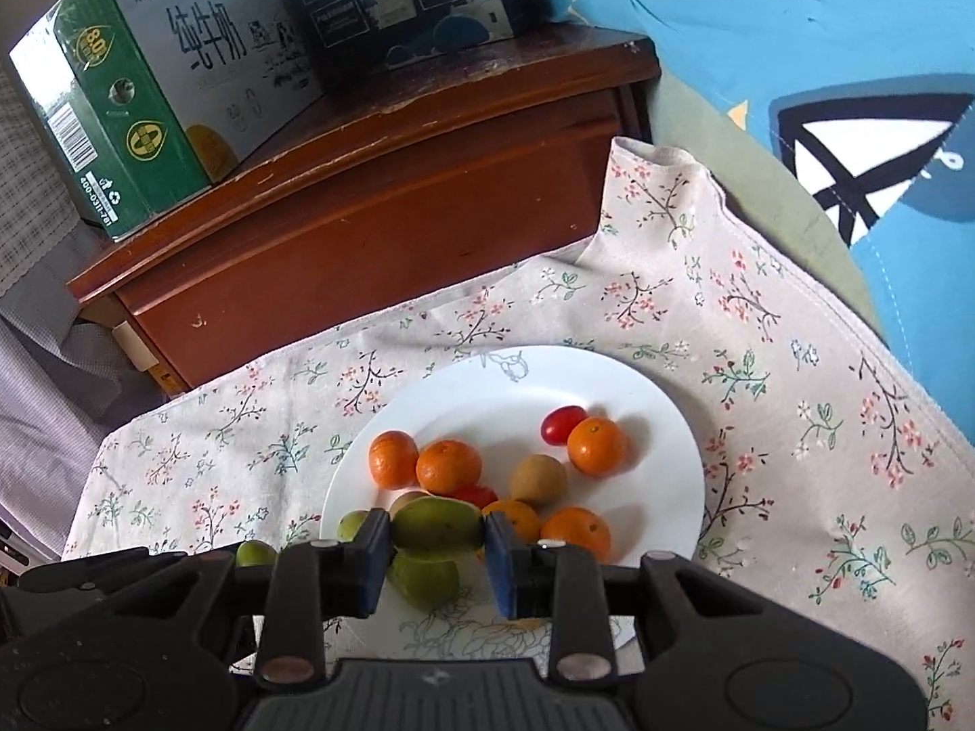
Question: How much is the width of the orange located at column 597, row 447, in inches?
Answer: about 1.2 inches

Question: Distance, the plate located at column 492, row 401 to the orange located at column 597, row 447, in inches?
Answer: about 3.4 inches

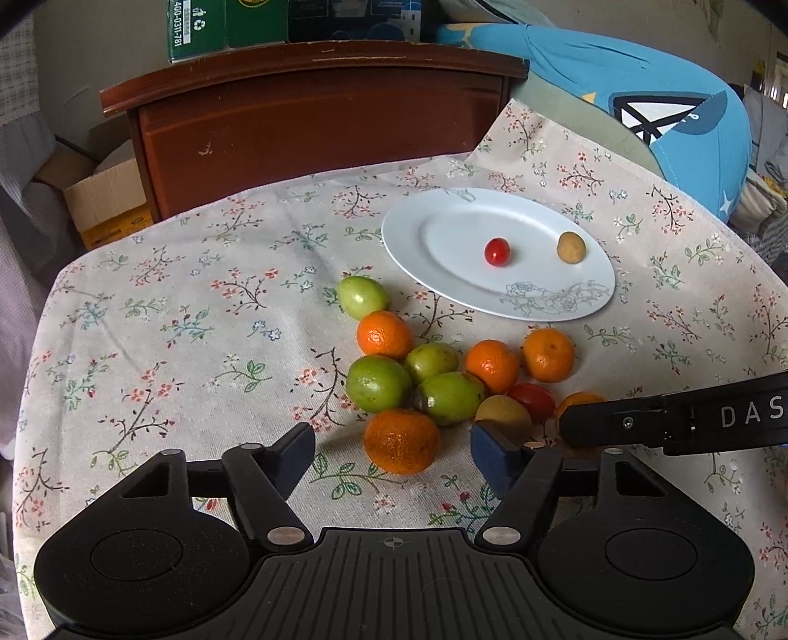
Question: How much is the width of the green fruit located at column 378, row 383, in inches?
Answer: about 1.2 inches

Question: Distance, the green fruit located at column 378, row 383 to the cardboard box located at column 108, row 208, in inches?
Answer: about 18.3 inches

